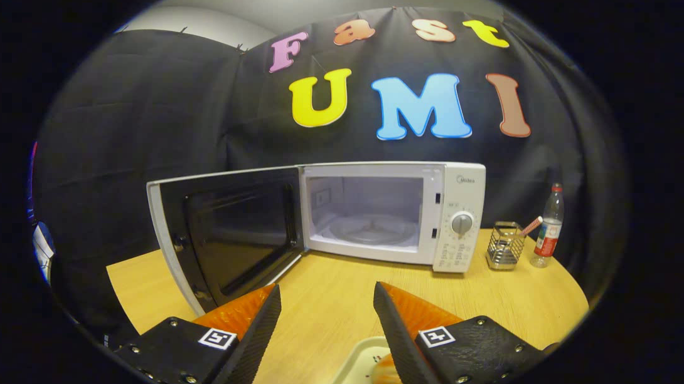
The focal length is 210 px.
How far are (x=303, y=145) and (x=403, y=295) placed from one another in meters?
0.827

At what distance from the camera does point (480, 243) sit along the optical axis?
46.9cm

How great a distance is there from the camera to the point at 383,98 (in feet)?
2.261

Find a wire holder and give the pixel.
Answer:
(505, 246)

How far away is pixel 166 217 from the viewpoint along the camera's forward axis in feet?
0.502

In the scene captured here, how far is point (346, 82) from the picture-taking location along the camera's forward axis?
0.744 m

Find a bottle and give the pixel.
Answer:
(549, 226)

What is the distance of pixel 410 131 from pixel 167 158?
1.065m

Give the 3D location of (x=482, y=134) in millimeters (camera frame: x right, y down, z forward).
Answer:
(491, -239, 566)

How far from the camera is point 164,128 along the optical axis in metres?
0.660

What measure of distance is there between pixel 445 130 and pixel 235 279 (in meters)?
0.747

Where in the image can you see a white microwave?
(392,213)

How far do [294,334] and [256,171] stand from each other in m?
0.297

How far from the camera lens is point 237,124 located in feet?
3.235

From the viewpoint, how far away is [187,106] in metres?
0.755

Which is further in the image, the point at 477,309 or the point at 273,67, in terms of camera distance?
the point at 273,67

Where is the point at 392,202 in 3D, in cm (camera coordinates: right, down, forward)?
(16.5, 3.8, 65.6)

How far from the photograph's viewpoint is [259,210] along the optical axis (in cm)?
32.9

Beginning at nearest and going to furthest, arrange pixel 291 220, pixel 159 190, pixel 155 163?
1. pixel 159 190
2. pixel 291 220
3. pixel 155 163

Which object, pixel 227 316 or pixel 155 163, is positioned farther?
pixel 155 163
